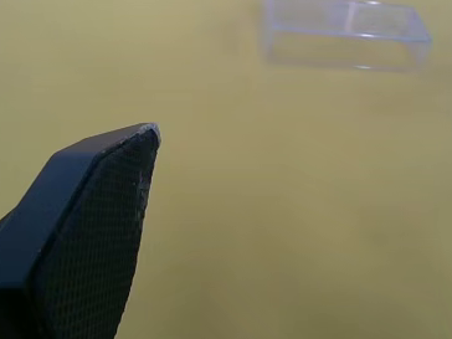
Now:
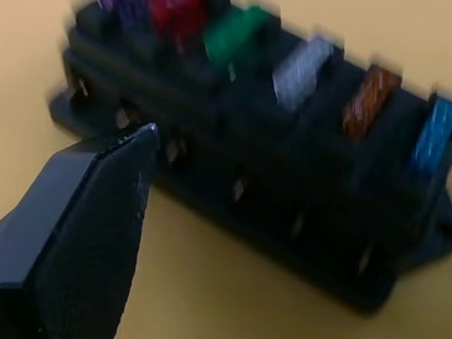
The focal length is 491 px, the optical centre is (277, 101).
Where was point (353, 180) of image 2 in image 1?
out of view
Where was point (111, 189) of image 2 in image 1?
on the gripper
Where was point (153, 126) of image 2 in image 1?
on the gripper
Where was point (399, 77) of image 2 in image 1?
out of view
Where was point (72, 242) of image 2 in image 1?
on the gripper
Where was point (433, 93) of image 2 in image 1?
out of view
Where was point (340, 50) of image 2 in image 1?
out of view
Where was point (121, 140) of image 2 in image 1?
on the gripper
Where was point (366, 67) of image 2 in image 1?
out of view
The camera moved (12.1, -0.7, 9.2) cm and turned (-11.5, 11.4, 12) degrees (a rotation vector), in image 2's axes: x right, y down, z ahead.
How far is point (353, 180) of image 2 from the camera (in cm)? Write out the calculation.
Match in image 1: out of view, so can't triangulate
Estimated depth ≈ 10.2 cm
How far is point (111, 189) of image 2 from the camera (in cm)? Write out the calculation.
Match in image 1: it moves with the camera, so can't triangulate
Estimated depth ≈ 7.7 cm
